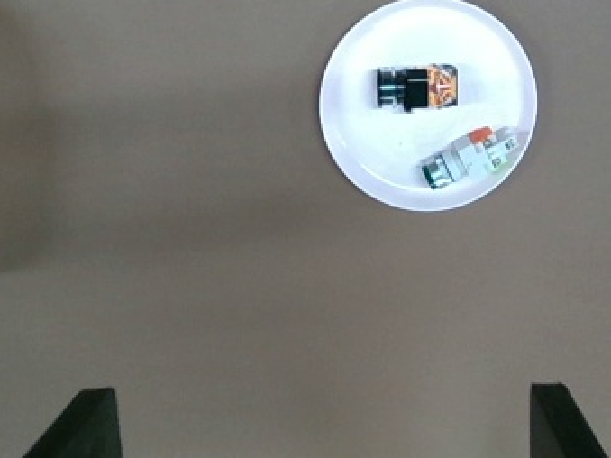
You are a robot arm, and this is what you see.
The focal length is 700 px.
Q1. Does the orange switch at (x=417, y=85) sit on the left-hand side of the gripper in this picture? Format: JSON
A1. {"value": false}

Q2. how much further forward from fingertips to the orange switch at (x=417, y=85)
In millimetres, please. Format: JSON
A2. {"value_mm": 427}

